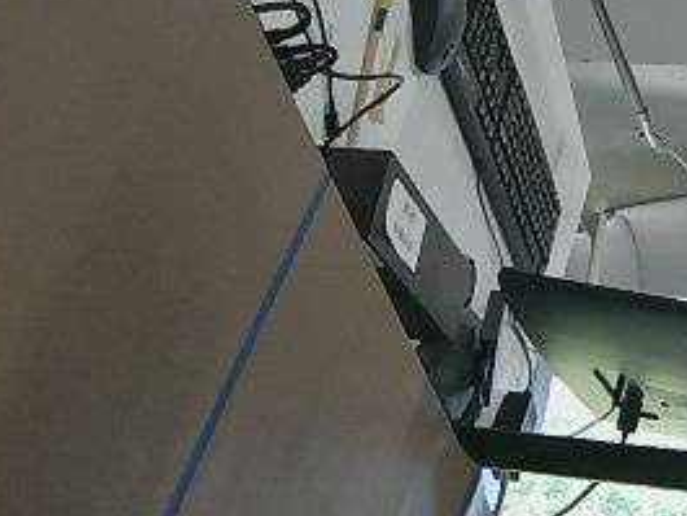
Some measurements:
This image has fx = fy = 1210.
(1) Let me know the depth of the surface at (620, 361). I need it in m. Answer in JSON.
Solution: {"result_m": 1.10}
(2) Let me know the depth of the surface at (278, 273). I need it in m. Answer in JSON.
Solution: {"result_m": 0.74}
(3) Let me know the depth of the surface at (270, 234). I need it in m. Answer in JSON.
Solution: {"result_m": 0.73}
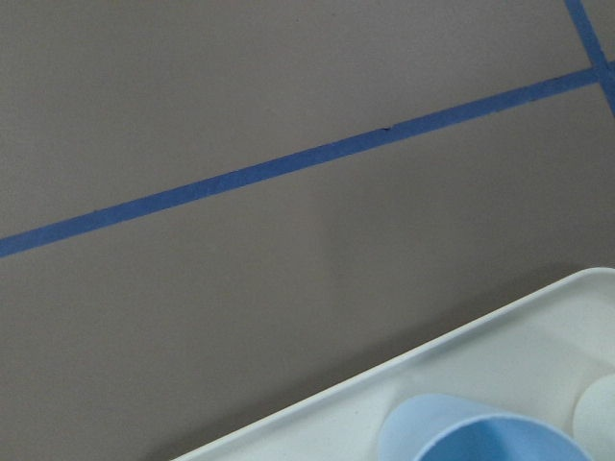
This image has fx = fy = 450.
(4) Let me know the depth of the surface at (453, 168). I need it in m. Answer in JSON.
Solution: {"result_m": 0.25}
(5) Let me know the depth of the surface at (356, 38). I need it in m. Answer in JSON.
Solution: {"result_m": 0.26}
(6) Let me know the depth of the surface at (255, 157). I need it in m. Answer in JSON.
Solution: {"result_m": 0.25}
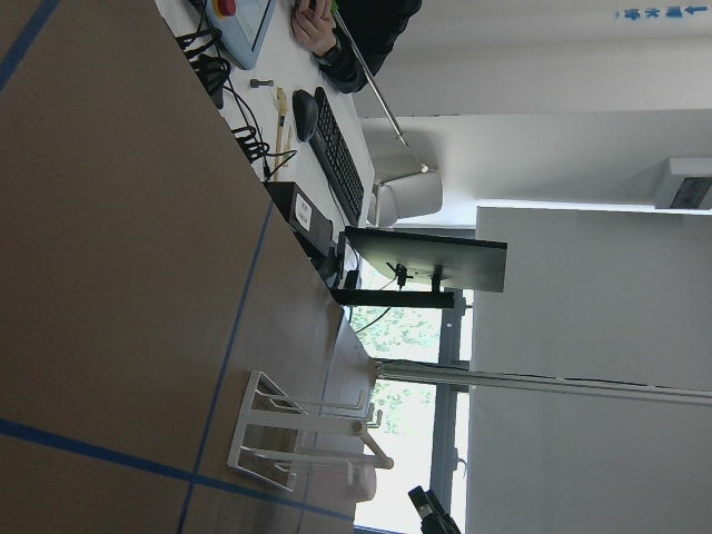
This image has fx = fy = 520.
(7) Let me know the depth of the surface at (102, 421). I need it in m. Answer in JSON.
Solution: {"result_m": 0.43}
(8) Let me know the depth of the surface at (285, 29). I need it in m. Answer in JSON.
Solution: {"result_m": 1.00}
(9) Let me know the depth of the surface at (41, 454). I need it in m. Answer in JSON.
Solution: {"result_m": 0.38}
